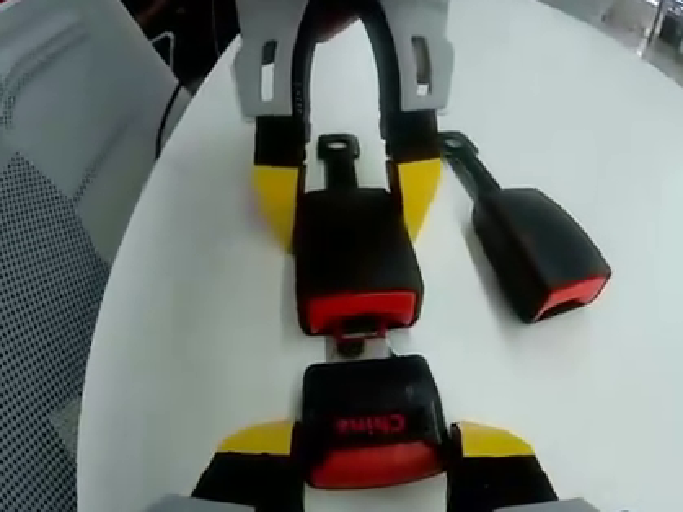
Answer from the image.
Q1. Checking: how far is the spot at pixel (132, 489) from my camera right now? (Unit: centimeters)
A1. 10.1 cm.

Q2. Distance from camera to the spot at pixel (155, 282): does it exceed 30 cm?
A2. No.

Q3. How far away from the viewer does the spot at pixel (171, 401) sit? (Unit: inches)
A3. 5.1 in.

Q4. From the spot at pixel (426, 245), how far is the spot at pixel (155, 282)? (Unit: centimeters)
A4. 15.0 cm.

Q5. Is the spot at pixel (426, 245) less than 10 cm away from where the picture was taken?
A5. No.

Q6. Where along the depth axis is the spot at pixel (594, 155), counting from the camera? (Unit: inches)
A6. 9.8 in.

